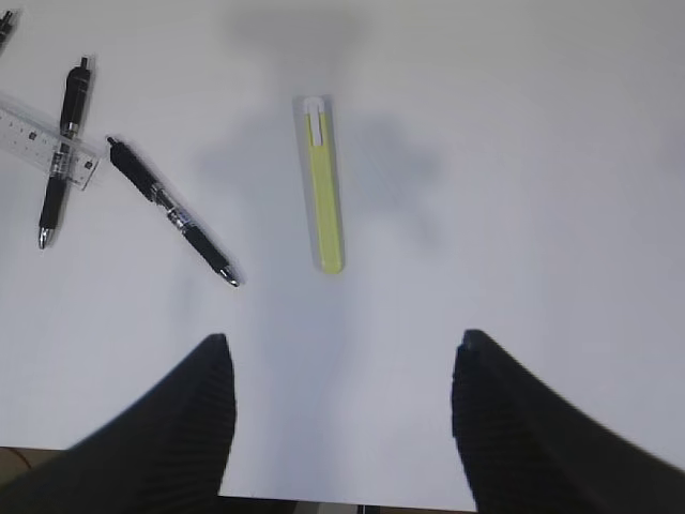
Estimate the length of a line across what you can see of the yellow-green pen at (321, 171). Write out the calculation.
True size ≈ 12.8 cm
Edges: (314, 96), (332, 273)
Size in pixels = √((332 − 314)² + (273 − 96)²) = 178 px
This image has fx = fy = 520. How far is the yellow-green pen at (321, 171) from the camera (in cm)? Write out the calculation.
Distance = focal length × true size / size in pixels = 520 × 12.8 / 178 = 37.4 cm
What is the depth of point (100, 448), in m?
0.075
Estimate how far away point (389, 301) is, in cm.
37.5
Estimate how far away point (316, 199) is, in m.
0.376
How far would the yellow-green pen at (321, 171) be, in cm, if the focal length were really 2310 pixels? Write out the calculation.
Distance = focal length × true size / size in pixels = 2310 × 12.8 / 178 = 166.1 cm
